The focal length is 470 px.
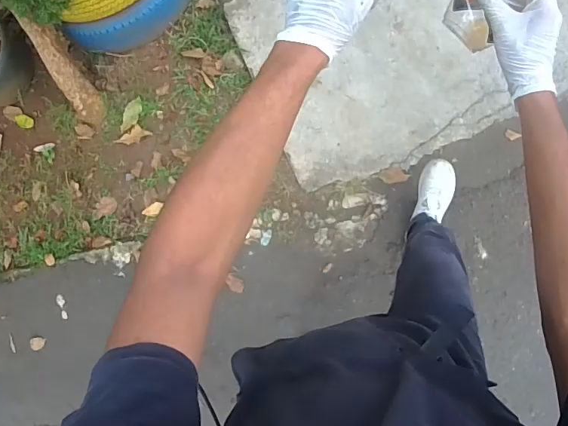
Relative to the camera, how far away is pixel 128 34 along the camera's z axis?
1.535 m

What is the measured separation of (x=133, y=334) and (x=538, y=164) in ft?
1.310

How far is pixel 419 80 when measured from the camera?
1551mm

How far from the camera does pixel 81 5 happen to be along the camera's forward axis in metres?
1.305

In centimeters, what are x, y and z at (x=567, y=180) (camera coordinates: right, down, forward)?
(27.7, -2.5, 39.3)

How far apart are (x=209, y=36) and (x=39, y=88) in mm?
760

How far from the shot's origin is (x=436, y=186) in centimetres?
137.0

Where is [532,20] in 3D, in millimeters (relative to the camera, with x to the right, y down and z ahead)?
(266, -199, 411)

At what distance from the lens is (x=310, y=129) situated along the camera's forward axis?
1536 mm

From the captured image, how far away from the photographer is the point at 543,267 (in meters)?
0.409

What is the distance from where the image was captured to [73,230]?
1610 mm

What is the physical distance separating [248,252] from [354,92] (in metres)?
0.653

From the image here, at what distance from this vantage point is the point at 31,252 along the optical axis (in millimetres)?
1610

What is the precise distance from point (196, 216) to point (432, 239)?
621 millimetres

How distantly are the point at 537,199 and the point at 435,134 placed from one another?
1164 mm

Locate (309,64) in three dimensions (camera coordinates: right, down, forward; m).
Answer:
(0.025, -0.146, 0.440)

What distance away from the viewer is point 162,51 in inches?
64.12
